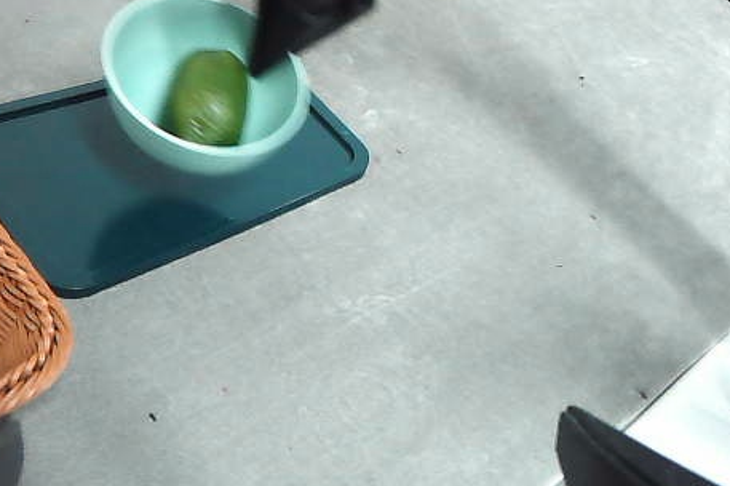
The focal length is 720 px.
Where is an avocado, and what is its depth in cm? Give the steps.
Pixel: (210, 96)
Endpoints: (168, 86), (246, 105)
Size in the image = sqrt((246 - 168)^2 + (105 - 86)^2) = 80 px
Real size ≈ 5.2 cm
Distance from the camera = focal length * real size / size in the image = 720 * 5.2 / 80 = 46.8 cm
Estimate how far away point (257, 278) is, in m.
0.46
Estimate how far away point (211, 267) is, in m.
0.46
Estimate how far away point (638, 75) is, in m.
0.73
